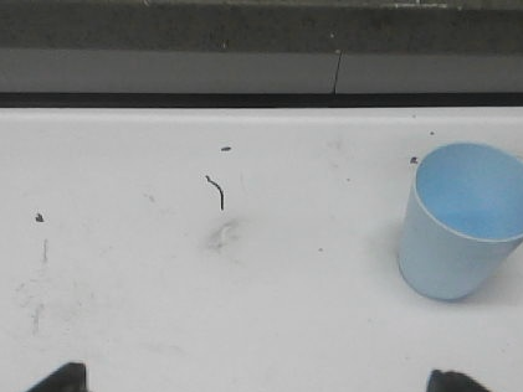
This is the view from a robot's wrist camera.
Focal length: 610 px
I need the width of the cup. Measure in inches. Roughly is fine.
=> approx. 4 inches
